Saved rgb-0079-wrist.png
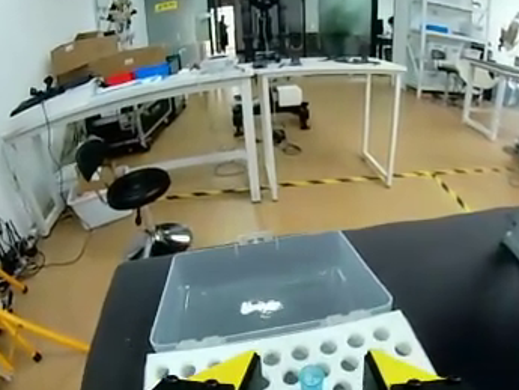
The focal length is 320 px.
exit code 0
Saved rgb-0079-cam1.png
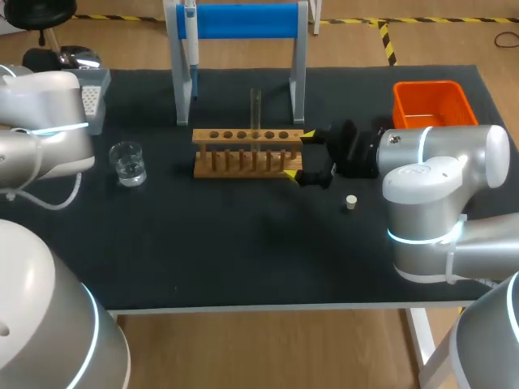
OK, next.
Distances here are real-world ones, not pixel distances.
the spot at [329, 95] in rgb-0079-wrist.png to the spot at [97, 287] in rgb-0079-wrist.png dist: 3.6 m.
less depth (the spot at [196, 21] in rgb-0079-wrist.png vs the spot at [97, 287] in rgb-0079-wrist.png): The spot at [97, 287] in rgb-0079-wrist.png.
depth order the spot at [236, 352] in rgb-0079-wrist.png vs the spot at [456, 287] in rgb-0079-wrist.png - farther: The spot at [456, 287] in rgb-0079-wrist.png.
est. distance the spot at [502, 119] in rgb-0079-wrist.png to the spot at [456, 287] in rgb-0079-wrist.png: 4.1 m.
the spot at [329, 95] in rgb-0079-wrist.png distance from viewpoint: 4.0 m.
